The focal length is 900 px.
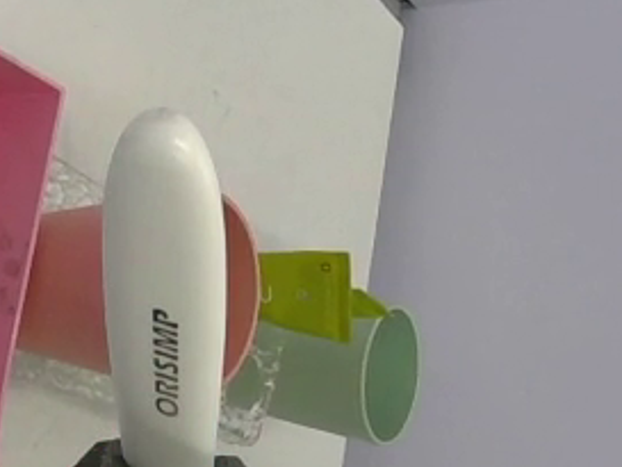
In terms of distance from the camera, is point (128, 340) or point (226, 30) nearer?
point (128, 340)

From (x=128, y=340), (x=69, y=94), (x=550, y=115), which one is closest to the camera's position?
(x=128, y=340)

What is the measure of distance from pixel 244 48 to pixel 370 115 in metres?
0.207

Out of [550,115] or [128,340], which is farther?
[550,115]

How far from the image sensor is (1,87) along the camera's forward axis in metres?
0.383

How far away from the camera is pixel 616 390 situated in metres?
0.754

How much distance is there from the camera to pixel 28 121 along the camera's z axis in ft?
1.267

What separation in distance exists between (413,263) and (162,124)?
2.510ft

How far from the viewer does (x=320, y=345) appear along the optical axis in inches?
20.97

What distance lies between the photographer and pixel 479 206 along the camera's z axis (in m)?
0.844

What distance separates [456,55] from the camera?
2.921 ft

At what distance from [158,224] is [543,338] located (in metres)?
0.725

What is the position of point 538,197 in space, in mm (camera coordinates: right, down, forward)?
(196, -29, 822)

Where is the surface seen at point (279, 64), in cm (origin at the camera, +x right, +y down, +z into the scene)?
(-2.5, -12.1, 68.1)

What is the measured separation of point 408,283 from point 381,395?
27.5 centimetres

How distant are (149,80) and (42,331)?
0.217 meters

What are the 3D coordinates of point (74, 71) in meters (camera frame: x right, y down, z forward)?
(-0.129, -0.088, 0.492)

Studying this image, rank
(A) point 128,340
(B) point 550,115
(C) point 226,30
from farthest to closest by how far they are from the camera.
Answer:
(B) point 550,115, (C) point 226,30, (A) point 128,340

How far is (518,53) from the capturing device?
2.838 ft

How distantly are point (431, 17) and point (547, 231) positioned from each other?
245 mm

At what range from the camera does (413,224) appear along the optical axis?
2.844 feet

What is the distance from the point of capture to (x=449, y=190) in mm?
860
